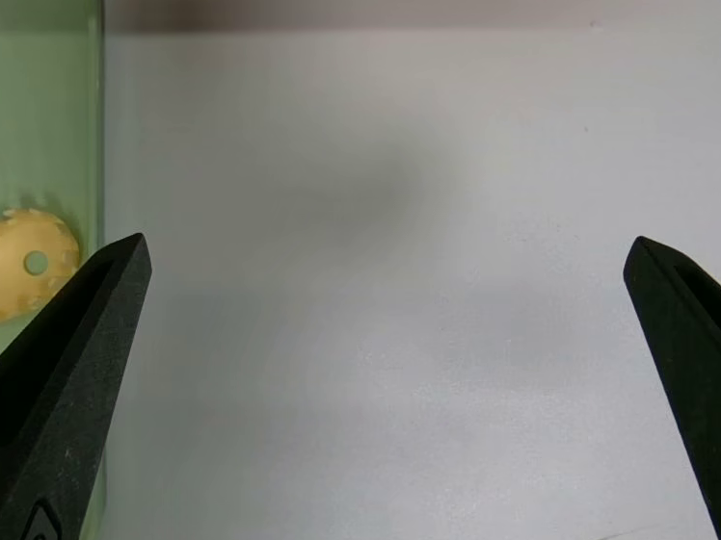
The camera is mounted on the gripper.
Estimate, in the real 3D scene, the distance from the spot at pixel (327,202) to the spot at pixel (197,383).
1) 2.1 centimeters
2) 4.4 centimeters
3) 9.1 centimeters
-> 3) 9.1 centimeters
Please report the distance between the lens and the spot at pixel (327,202).
1) 25.4 centimeters
2) 5.7 centimeters
3) 12.1 centimeters
-> 1) 25.4 centimeters
Compute the depth of the spot at pixel (121,71) in camera coordinates.
1) 25.3 centimeters
2) 43.6 centimeters
3) 75.0 centimeters
-> 1) 25.3 centimeters
i need the depth for the spot at pixel (197,383)
1) 25.3 centimeters
2) 14.9 centimeters
3) 42.8 centimeters
-> 1) 25.3 centimeters
Distance of the spot at pixel (522,17) from the lens?
1) 25.6 centimeters
2) 36.5 centimeters
3) 17.9 centimeters
4) 52.1 centimeters
-> 1) 25.6 centimeters
What's the depth of the spot at pixel (384,513) in this frame?
1) 15.1 centimeters
2) 25.3 centimeters
-> 2) 25.3 centimeters
Tell me the distance from the viewpoint to the spot at pixel (374,210).
1) 49.4 centimeters
2) 25.4 centimeters
-> 2) 25.4 centimeters
In this picture, how far from the camera is the spot at pixel (558,206)?
1) 6.4 centimeters
2) 12.8 centimeters
3) 25.5 centimeters
-> 3) 25.5 centimeters
